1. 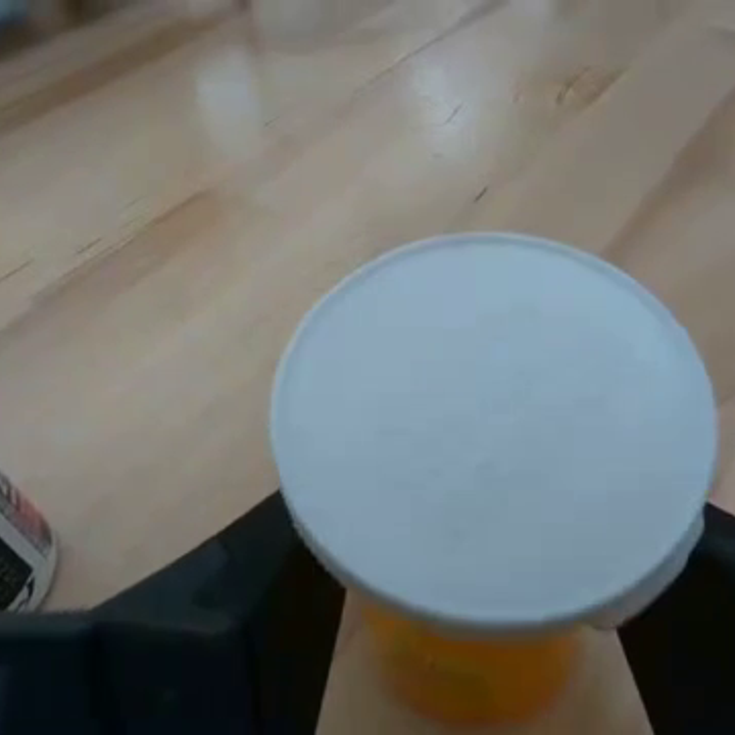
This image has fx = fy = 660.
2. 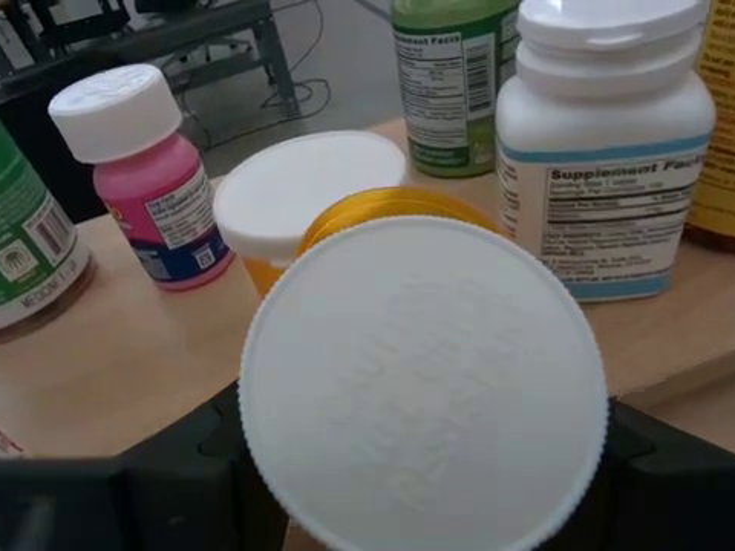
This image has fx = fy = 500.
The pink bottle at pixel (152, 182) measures 3.6 cm across.
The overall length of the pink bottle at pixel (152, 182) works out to 8.1 cm.
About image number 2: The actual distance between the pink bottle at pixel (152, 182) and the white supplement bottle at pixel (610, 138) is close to 13.8 cm.
